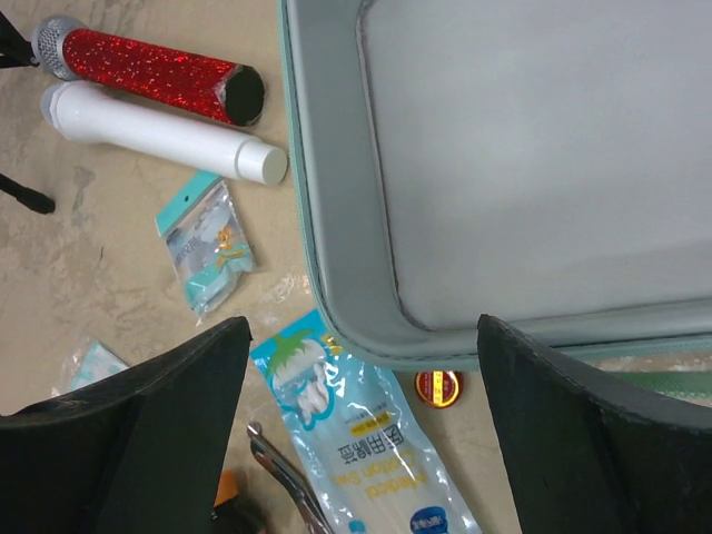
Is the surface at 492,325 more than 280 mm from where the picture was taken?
no

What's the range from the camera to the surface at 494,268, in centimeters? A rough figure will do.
22 cm

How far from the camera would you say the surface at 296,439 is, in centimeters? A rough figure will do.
26 cm

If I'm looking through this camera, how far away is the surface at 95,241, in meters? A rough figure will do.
0.38 m

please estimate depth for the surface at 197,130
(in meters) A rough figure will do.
0.29 m

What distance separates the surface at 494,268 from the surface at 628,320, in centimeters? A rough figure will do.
9 cm

